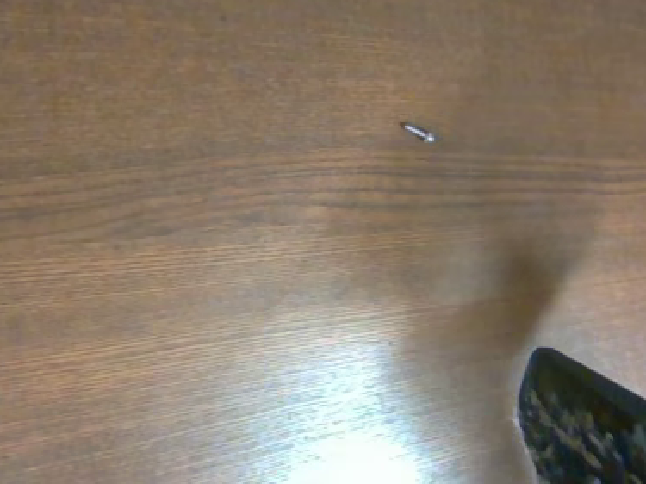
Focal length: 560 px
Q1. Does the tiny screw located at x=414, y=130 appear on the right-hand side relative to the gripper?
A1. Yes.

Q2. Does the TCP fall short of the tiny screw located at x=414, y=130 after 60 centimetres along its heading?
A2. No.

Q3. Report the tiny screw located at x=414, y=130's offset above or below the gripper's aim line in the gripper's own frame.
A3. 6.5 centimetres down.

